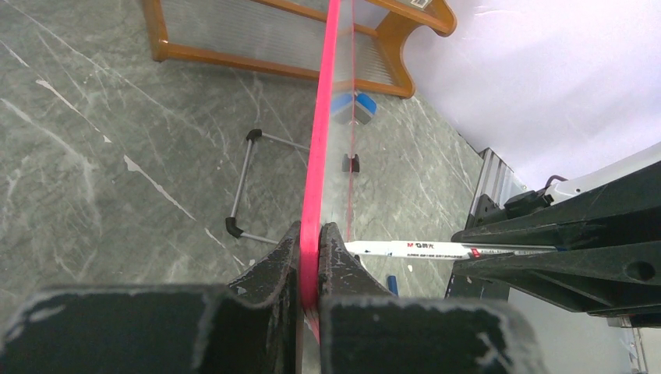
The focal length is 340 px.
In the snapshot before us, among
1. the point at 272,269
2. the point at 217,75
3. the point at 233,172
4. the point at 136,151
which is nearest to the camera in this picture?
the point at 272,269

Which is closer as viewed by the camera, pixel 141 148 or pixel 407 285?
pixel 141 148

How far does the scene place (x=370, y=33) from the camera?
2.436ft

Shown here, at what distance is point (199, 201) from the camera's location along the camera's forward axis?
370mm

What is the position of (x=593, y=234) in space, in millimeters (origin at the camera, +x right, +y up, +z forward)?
(133, -23, 168)

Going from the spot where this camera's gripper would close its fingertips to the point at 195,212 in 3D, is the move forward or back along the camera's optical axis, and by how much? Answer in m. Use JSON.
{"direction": "forward", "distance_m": 0.213}

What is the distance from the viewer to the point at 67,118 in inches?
13.20

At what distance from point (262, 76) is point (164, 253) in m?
0.310

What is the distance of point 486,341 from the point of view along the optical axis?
0.032 meters

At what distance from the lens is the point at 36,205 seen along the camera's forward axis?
0.289m

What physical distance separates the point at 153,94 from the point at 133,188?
0.130 m

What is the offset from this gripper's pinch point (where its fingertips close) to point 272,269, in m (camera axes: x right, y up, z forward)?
(-0.010, -0.005, -0.056)

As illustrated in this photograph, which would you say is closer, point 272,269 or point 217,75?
point 272,269

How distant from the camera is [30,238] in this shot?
0.277 meters

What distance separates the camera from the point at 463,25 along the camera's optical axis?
2.331ft

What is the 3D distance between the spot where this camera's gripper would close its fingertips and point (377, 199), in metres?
0.389

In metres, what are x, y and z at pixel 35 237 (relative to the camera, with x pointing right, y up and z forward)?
(-0.247, -0.040, 0.279)

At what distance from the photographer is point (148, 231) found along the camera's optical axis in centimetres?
32.8

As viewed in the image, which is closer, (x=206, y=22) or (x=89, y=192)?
(x=89, y=192)

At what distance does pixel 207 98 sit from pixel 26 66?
18.0 cm

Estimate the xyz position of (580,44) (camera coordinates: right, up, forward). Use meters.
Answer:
(0.479, 0.277, 0.634)

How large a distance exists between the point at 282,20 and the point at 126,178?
42.3cm

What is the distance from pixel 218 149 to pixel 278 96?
5.92 inches

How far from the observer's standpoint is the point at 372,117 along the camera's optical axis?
63.1 centimetres

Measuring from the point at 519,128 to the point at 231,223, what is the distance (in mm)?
709

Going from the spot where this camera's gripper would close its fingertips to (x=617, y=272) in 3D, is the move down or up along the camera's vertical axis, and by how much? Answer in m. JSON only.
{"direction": "down", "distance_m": 0.018}

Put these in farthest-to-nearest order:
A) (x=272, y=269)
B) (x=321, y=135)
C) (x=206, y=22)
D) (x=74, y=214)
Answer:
(x=206, y=22), (x=74, y=214), (x=321, y=135), (x=272, y=269)
